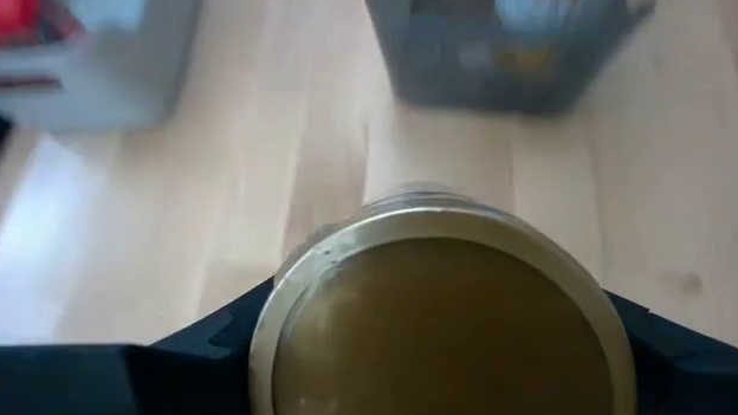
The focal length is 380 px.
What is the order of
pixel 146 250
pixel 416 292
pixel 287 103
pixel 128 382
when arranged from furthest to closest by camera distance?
1. pixel 287 103
2. pixel 146 250
3. pixel 416 292
4. pixel 128 382

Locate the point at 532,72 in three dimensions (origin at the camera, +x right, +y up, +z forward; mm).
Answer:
(93, 76, 215)

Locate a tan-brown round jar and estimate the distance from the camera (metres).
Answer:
(442, 322), 0.063 metres

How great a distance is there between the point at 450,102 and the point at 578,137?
3.30 inches

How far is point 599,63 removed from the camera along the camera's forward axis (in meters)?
0.205

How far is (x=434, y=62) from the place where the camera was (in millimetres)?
222

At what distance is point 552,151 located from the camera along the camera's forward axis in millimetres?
237

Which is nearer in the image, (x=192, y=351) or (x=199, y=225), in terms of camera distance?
(x=192, y=351)

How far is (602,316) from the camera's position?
0.204ft

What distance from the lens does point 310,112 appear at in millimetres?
273

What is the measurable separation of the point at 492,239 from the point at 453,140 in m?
0.196

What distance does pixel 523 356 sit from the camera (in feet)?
0.205

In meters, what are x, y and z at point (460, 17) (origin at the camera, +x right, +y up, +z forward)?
(0.046, 0.096, 0.193)

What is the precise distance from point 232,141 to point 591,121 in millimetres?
241

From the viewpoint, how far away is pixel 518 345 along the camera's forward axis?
0.063m

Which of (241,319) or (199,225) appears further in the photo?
(199,225)

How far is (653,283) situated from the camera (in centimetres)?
20.1

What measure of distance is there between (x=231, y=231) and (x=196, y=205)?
3.3 centimetres
